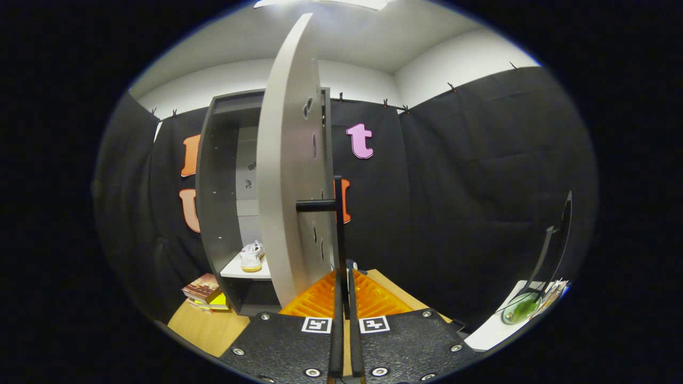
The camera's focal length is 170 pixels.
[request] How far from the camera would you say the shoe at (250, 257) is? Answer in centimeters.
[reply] Estimated at 42.4 centimeters.
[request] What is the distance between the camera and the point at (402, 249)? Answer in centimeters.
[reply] 111.9 centimeters or so.
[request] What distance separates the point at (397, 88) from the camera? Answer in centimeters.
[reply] 157.8 centimeters from the camera.
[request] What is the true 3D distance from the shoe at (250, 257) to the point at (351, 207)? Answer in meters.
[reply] It comes to 0.684 meters.
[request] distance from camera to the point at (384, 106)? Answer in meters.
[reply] Roughly 1.102 meters.
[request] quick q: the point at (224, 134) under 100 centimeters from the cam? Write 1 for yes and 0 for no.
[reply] 1
